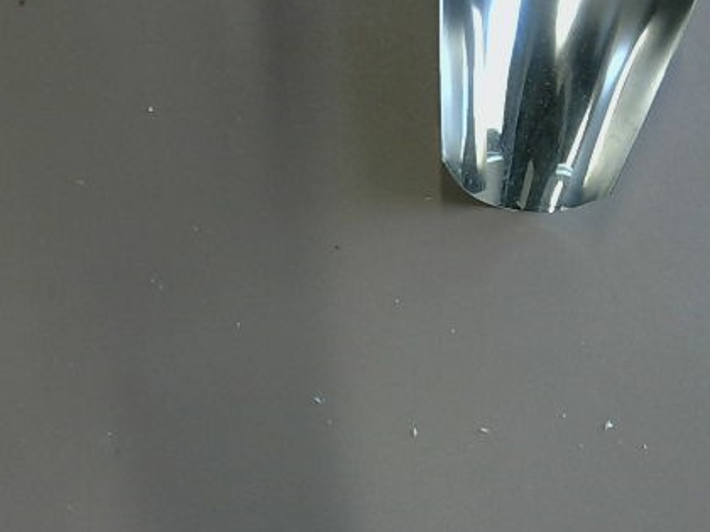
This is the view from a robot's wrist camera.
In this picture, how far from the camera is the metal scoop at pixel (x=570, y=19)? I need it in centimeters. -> 29.4 centimeters
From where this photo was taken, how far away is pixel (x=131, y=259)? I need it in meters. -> 0.333 meters
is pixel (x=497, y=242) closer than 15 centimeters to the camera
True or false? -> False
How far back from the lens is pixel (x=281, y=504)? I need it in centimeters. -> 33.2 centimeters
